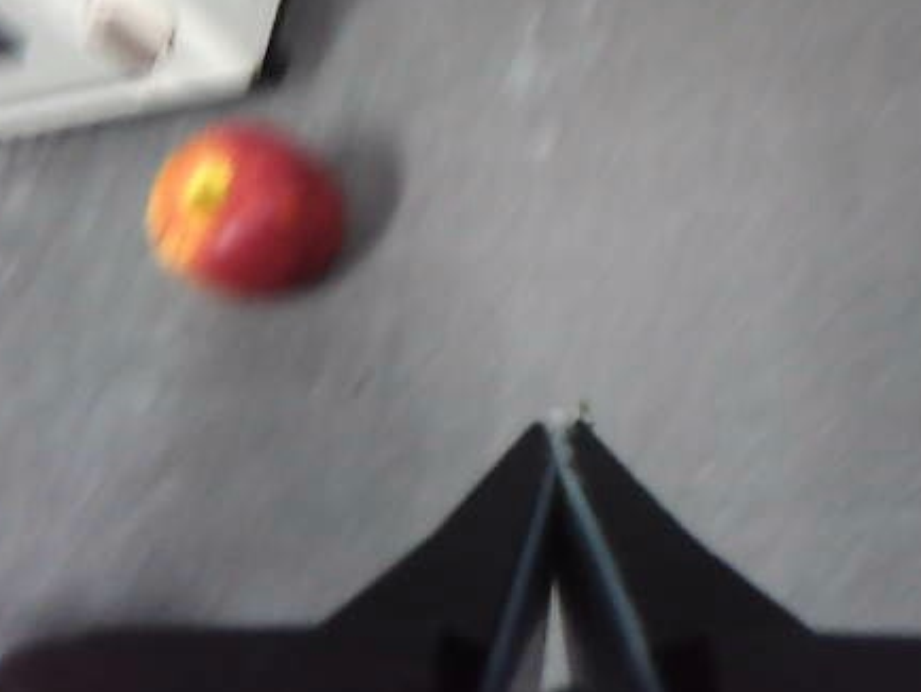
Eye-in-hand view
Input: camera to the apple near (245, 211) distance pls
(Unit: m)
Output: 0.375 meters.
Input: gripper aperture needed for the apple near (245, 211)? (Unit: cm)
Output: 8.0 centimeters.
